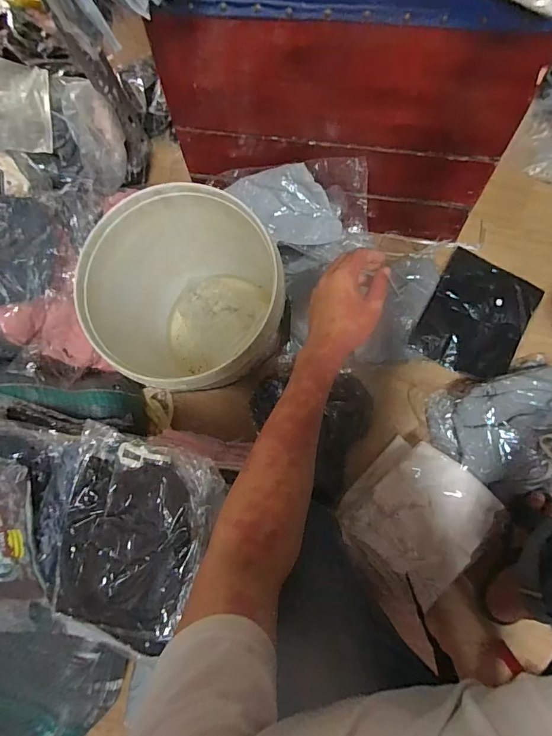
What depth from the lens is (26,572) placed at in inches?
22.78

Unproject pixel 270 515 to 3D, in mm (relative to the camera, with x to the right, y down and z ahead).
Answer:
(-5, 144, 407)

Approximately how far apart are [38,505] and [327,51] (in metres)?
0.791

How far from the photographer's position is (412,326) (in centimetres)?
89.6

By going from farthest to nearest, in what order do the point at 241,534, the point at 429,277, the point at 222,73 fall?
the point at 429,277, the point at 222,73, the point at 241,534

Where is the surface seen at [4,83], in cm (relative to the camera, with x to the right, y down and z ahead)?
(-51.2, -53.5, 78.6)

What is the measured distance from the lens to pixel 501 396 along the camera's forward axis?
79.4 cm

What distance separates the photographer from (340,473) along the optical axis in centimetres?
84.4

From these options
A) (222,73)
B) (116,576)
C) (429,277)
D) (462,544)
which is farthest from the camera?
(429,277)

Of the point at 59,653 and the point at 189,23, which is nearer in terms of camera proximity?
the point at 189,23

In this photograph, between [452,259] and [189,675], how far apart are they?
90.2cm

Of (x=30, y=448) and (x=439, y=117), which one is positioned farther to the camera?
(x=439, y=117)

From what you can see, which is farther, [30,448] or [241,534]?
[30,448]

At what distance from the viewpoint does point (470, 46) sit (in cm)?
57.5

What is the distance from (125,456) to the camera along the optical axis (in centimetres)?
60.6

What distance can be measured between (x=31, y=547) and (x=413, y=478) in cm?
63.2

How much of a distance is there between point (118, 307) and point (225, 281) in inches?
9.64

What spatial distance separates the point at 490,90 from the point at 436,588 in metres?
0.812

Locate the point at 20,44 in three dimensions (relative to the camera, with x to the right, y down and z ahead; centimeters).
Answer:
(-58.5, -73.9, 95.5)

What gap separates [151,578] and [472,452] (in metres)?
0.597

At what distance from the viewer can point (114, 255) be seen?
70.1cm

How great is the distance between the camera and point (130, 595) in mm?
543

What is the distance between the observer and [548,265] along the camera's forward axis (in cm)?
91.0
